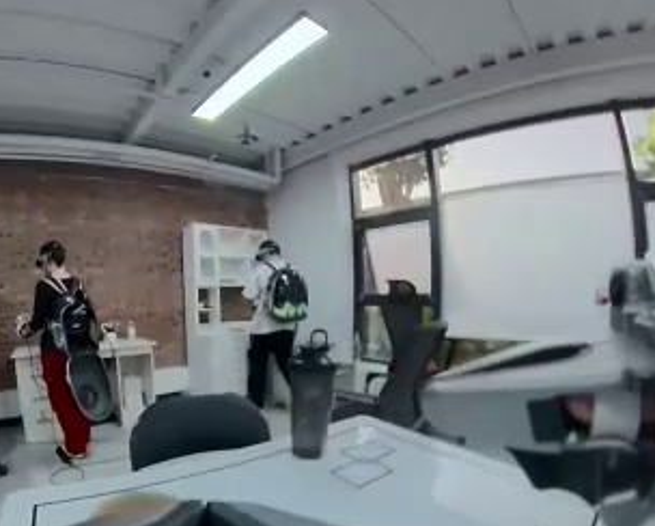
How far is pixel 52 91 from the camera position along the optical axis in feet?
6.47

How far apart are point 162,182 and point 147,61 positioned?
144.2 centimetres

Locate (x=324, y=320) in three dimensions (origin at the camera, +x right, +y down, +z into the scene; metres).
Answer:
(-0.022, 0.640, 3.771)

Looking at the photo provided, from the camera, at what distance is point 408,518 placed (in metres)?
0.40

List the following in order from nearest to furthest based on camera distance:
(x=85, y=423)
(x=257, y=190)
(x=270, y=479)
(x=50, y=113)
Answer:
(x=270, y=479)
(x=85, y=423)
(x=50, y=113)
(x=257, y=190)

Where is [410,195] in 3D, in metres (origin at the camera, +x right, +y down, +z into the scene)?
(0.829, -0.674, 3.474)

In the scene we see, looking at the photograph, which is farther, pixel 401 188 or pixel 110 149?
pixel 401 188

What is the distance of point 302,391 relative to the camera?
1.858 feet

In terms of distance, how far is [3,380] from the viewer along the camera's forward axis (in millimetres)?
1727

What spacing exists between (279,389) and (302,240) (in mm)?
1794

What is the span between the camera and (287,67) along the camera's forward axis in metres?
2.54

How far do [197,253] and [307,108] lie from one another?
5.866ft

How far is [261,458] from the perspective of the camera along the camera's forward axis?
537 mm

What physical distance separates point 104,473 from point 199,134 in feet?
10.91

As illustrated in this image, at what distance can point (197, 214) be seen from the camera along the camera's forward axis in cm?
355.5

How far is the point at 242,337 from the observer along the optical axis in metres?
3.11

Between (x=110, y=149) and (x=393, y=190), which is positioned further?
(x=393, y=190)

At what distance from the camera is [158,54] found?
205.3cm

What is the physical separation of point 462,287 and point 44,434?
379.8 cm

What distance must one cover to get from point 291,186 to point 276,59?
7.422 feet

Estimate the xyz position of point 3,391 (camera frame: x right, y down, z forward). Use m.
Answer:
(-2.731, 1.022, 1.705)

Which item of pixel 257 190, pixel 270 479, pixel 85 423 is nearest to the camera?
pixel 270 479

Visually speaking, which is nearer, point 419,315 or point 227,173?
point 419,315
